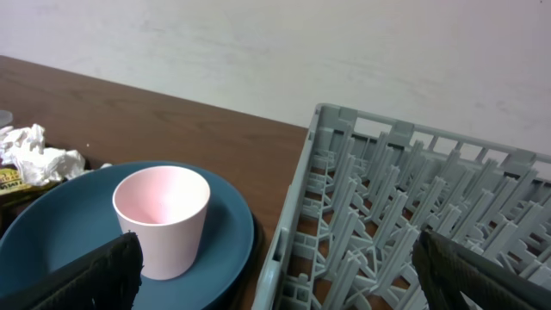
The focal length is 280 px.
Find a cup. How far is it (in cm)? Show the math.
Location: (161, 196)
Edge pixels: (151, 167), (185, 269)
Size in pixels = √((185 − 151)² + (269 − 167)²) = 108 px
Actual size ≈ 9.9 cm
Depth = focal length × actual size ÷ size in pixels = 280 × 9.9 ÷ 108 = 25.7 cm
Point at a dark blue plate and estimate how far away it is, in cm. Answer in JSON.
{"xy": [67, 223], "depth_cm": 26.7}
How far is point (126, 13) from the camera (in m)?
0.588
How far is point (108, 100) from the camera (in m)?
0.575
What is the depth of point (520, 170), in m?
0.430
